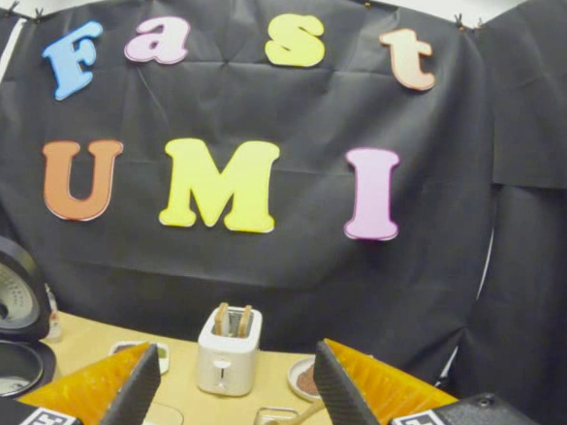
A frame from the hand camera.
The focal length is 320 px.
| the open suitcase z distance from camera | No open suitcase visible. |
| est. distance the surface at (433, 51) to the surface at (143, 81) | 108.5 cm. |
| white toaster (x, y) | (229, 349) |
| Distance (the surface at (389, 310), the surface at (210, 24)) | 127.5 cm. |
